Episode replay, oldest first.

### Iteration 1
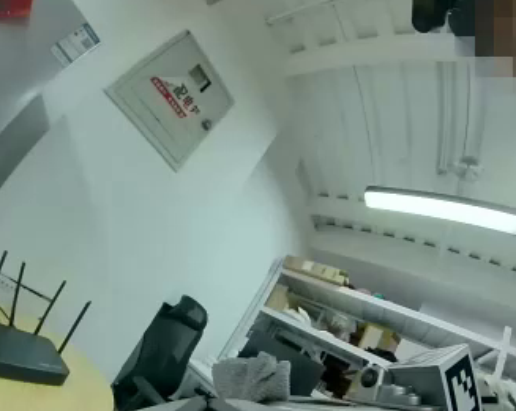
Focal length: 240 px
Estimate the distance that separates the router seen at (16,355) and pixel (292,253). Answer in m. 2.66 metres
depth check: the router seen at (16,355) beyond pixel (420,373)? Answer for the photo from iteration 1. yes
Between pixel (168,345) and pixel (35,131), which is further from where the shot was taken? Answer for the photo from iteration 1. pixel (168,345)

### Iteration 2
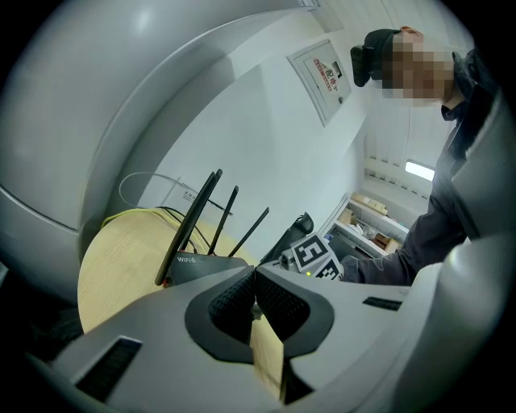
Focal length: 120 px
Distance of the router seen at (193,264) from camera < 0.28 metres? yes

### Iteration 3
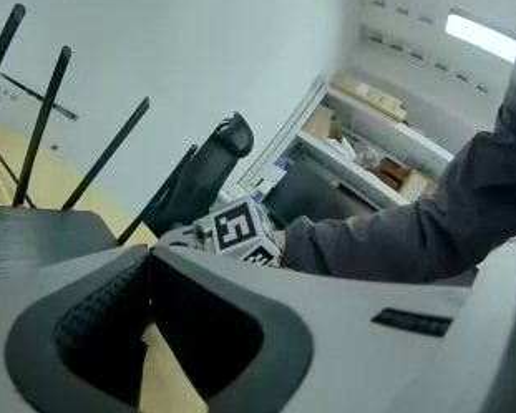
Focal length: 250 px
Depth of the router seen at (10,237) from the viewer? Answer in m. 0.16 metres
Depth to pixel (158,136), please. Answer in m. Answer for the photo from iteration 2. 0.41 metres
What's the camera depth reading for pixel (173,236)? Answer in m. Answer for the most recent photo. 0.38 metres
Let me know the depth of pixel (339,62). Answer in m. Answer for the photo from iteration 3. 2.26 metres
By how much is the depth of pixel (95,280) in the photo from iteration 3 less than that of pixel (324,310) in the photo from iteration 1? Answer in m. 2.33 metres
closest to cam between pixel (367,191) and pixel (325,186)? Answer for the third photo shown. pixel (325,186)
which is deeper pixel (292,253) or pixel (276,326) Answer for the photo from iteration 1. pixel (292,253)
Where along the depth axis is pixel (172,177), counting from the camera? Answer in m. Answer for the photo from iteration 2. 0.42 metres
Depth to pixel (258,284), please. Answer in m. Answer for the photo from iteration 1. 2.23 metres
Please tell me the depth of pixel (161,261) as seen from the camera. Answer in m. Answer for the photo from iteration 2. 0.20 metres
